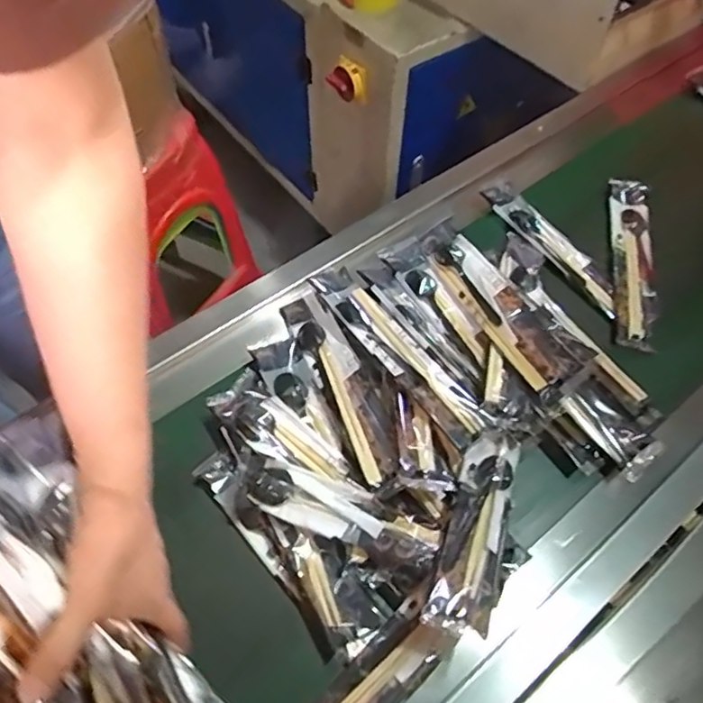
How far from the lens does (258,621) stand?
18.91 inches

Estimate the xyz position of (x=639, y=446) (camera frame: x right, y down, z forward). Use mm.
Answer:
(259, 85, 538)

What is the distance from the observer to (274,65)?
1331 millimetres

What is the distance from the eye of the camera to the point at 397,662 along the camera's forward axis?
0.446 metres

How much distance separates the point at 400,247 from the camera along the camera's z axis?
2.124 ft

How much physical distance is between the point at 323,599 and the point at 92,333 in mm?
272

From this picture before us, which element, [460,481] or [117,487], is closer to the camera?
[117,487]

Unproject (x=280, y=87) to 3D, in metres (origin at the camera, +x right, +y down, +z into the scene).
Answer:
(-0.160, -0.595, 1.352)

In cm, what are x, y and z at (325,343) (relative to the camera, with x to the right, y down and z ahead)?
(-2.6, -0.8, 60.1)

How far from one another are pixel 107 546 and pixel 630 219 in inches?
25.69

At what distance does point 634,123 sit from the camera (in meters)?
0.968

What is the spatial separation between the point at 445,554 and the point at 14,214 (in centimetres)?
36.4

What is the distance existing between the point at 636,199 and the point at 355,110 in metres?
0.531

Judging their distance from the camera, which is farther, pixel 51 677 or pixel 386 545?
pixel 386 545

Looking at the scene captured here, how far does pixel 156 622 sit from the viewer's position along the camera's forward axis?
1.277ft

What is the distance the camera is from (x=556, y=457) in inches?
21.64

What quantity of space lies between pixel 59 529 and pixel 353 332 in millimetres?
308

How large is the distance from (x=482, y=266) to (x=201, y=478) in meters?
0.348

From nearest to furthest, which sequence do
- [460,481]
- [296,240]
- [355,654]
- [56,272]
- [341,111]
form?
[56,272] → [355,654] → [460,481] → [341,111] → [296,240]

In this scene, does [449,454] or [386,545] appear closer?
[386,545]

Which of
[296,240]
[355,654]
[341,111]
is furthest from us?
[296,240]

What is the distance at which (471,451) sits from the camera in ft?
1.700

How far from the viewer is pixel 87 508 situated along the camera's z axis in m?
0.359
